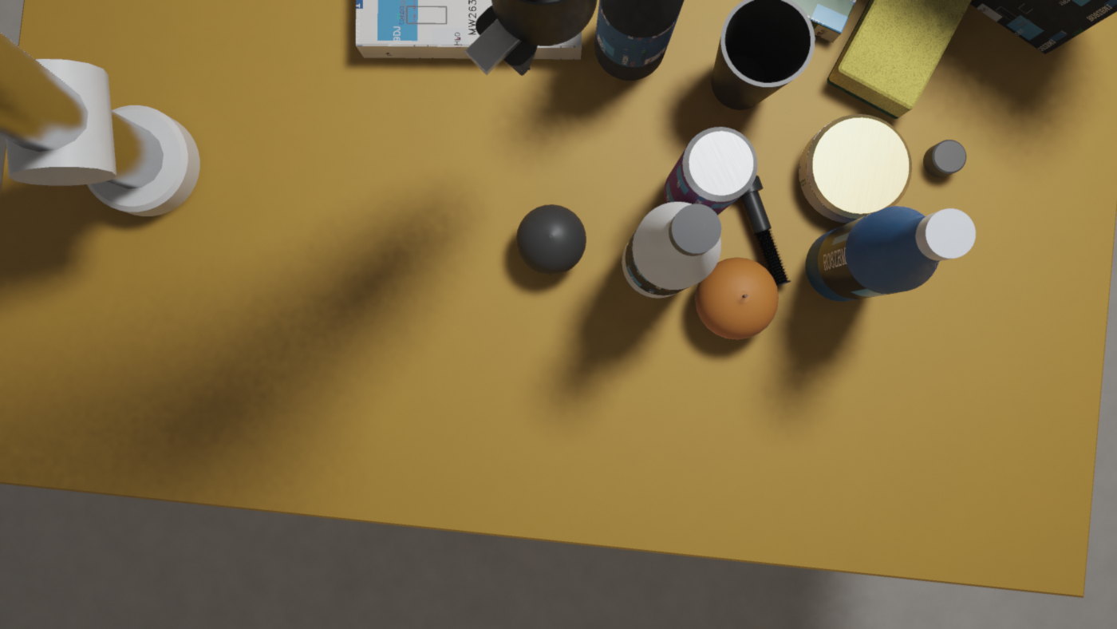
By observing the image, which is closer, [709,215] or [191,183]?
[709,215]

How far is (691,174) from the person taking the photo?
27.44 inches

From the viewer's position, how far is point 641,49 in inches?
29.47

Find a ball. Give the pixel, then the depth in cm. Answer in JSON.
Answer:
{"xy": [550, 239], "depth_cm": 77.3}

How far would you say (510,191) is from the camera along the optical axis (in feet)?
2.727

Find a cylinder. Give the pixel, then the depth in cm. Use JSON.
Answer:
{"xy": [945, 159], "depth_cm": 80.9}

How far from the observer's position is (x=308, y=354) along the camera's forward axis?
826 millimetres

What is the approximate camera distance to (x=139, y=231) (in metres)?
0.830

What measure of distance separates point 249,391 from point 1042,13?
707 millimetres

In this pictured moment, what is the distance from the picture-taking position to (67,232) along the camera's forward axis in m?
0.830

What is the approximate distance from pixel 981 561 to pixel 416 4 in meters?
0.649

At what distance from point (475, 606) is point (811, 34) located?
1129mm

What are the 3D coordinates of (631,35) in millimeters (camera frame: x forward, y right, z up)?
(717, 53, 201)

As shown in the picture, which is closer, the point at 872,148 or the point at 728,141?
the point at 728,141

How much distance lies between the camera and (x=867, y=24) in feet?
2.619

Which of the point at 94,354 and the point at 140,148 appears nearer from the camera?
the point at 140,148

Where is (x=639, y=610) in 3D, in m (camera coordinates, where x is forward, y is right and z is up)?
(1.579, 0.128, -0.469)

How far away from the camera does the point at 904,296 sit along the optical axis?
32.62 inches

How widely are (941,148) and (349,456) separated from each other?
54.7cm
